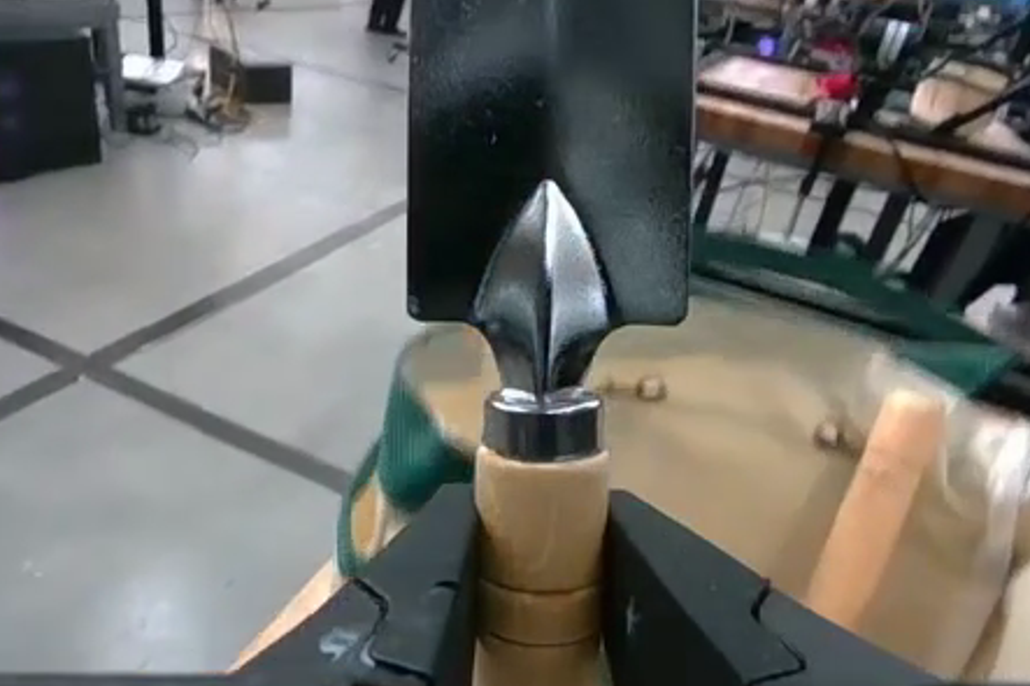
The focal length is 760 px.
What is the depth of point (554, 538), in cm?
9.4
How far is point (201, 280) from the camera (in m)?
2.36
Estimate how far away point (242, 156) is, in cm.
333.2
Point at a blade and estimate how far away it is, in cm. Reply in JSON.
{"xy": [552, 61], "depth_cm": 9.2}
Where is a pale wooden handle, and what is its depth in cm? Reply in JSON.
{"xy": [542, 501], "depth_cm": 9.4}
